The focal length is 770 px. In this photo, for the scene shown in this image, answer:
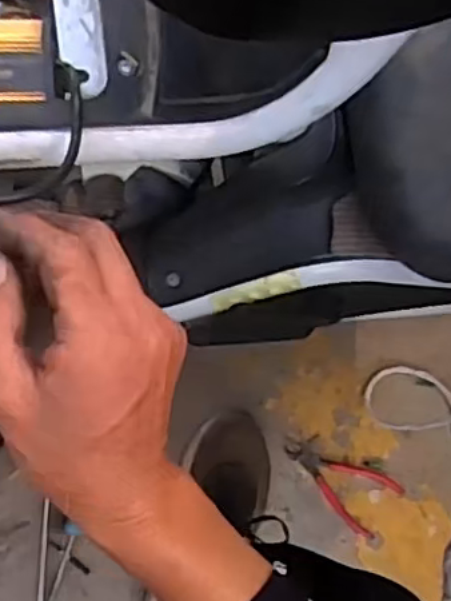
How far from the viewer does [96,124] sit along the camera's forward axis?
455mm

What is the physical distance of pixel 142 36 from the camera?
47.0 cm

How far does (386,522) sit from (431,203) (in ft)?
1.692

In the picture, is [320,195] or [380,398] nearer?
[320,195]

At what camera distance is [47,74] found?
48.2cm

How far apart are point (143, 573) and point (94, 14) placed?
0.324 meters

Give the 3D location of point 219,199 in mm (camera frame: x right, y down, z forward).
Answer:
(-5, -81, 646)

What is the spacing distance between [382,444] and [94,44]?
66.3 cm

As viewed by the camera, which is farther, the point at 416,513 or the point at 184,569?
the point at 416,513

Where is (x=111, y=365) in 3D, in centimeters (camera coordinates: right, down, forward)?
(-4.5, 2.5, 29.8)

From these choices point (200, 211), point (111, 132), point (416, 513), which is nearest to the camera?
point (111, 132)

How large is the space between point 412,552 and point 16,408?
0.756 metres

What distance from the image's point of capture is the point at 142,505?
1.081 ft

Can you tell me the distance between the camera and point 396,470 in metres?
0.962

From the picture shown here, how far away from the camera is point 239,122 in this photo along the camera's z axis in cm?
46.8

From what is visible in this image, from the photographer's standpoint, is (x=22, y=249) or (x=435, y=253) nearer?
(x=22, y=249)

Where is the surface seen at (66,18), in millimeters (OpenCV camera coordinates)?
(-93, -163, 471)

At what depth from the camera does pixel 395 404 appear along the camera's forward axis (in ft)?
3.173

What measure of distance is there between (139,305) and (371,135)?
31.6 centimetres

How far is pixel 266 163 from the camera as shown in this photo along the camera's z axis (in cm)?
62.7

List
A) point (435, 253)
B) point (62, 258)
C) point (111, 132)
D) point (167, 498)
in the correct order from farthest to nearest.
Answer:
point (435, 253) → point (111, 132) → point (167, 498) → point (62, 258)

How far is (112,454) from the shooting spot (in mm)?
316

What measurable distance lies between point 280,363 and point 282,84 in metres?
0.554
